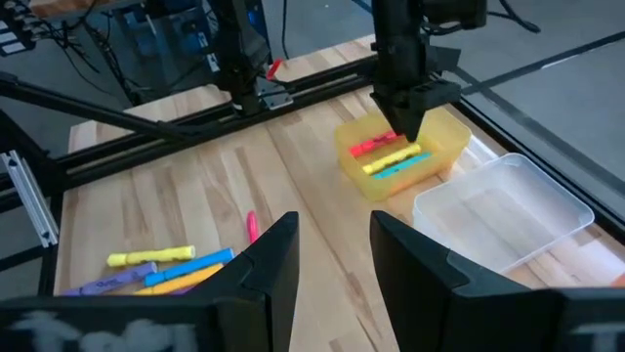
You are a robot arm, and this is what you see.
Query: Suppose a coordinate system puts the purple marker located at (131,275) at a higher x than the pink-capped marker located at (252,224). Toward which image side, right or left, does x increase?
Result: left
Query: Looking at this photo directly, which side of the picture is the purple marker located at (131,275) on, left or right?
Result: left
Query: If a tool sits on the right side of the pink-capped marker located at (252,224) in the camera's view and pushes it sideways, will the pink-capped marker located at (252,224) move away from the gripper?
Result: yes
